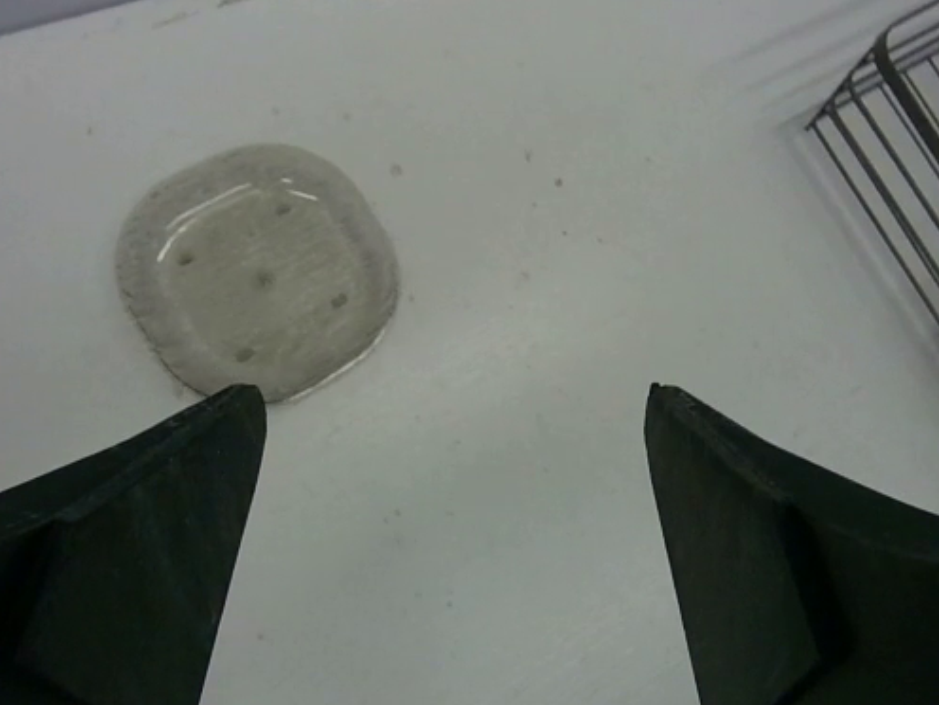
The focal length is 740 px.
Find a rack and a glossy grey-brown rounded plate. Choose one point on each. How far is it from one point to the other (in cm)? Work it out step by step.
Rack: pixel (922, 122), depth ≈ 44.8 cm
Glossy grey-brown rounded plate: pixel (258, 275), depth ≈ 42.5 cm
Offset across the image ≈ 40.9 cm
Depth offset = 44.8 − 42.5 = 2.3 cm
Straight-line distance = √(offset across the image² + depth offset²) = √(40.9² + 2.3²) = 41.0 cm
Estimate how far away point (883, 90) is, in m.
0.572
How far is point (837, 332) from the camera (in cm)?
51.5
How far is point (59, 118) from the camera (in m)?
0.417
